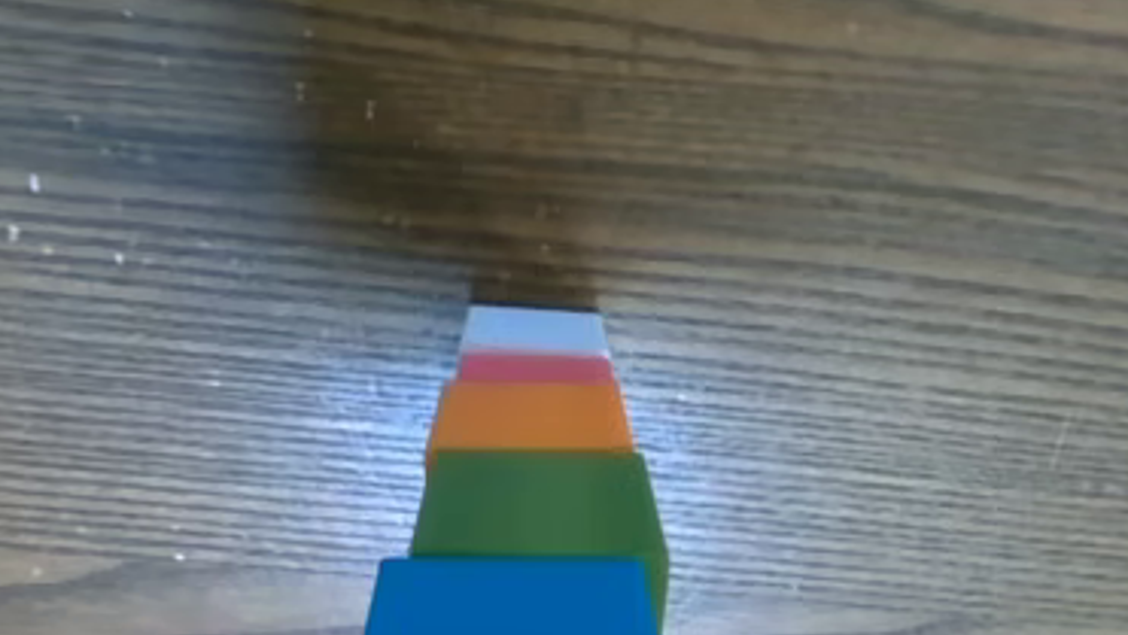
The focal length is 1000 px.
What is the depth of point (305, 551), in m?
0.216
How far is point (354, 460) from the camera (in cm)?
20.7
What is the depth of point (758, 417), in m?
0.201
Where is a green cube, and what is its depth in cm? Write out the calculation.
Pixel: (515, 502)
Endpoints: (429, 479), (664, 542)
Size in pixels = √((664 - 429)² + (542 - 479)²) = 243 px
Actual size ≈ 2.8 cm
Depth = focal length · actual size / size in pixels = 1000 · 2.8 / 243 = 11.5 cm
